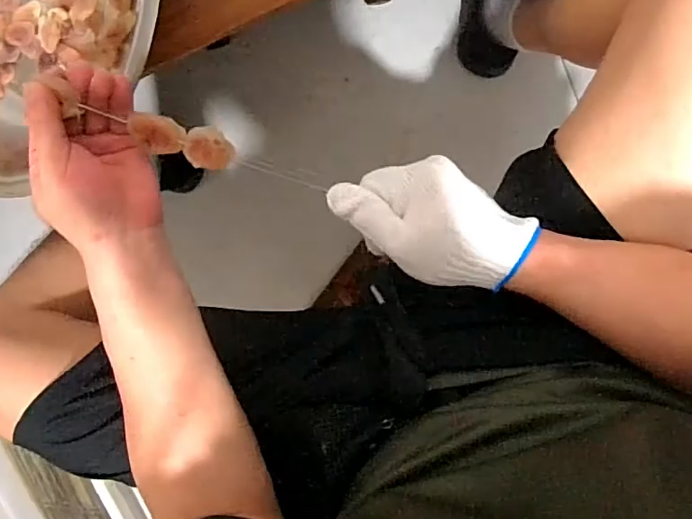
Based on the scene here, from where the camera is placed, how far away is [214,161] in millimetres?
345

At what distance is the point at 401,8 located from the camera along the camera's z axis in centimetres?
72.2

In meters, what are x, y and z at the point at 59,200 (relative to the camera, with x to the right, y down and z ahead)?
(-0.173, -0.027, 0.300)

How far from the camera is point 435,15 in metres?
0.72

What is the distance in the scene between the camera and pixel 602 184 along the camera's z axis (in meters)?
0.36

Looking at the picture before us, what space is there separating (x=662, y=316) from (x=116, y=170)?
1.157 ft

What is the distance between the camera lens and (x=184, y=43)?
0.47 meters

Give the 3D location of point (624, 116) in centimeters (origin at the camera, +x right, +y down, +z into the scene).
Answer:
(19.3, -9.6, 34.1)

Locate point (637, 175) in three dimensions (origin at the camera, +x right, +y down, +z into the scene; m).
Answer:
(0.199, -0.053, 0.340)

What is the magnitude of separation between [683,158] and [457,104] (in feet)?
1.53

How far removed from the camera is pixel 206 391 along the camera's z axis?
34.4 centimetres

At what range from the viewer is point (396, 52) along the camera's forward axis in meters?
0.75

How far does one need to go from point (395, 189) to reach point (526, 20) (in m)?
0.31

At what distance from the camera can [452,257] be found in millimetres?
360

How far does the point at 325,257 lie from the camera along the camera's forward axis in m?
0.78
